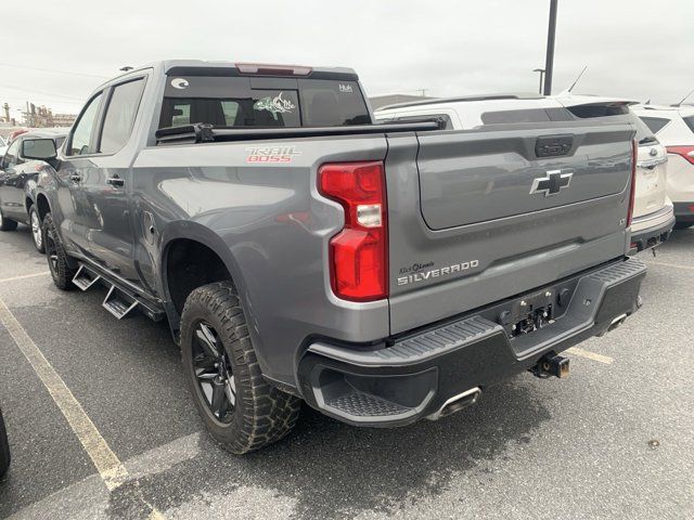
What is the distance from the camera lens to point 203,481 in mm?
2467

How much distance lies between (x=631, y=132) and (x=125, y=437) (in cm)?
311

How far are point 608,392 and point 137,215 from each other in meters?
3.02

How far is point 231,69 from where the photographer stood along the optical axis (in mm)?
3543

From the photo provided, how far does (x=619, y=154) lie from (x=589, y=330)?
3.03 feet

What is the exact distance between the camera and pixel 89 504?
234 cm

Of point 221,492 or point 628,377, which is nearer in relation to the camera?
point 221,492

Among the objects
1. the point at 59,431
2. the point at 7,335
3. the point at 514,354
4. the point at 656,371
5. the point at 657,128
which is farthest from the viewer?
the point at 657,128

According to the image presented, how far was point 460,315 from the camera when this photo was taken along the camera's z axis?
83.6 inches

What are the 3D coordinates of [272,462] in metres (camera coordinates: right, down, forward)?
(-0.36, 0.99, 2.59)

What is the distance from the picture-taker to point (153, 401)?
3.22 m

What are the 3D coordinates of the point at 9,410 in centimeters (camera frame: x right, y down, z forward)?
(-202, 90, 316)

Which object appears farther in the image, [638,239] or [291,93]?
[638,239]

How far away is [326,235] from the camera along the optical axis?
1.83 meters

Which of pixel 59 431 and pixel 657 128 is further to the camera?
pixel 657 128

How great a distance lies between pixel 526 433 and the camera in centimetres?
279

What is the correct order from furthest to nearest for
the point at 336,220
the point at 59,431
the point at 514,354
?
1. the point at 59,431
2. the point at 514,354
3. the point at 336,220

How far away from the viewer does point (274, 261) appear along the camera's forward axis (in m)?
2.02

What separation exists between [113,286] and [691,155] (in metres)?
6.25

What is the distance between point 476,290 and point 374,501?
103cm

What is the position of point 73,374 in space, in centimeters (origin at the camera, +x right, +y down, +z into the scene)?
(-188, 78, 362)

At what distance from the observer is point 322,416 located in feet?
9.85

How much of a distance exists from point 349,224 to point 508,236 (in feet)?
2.50
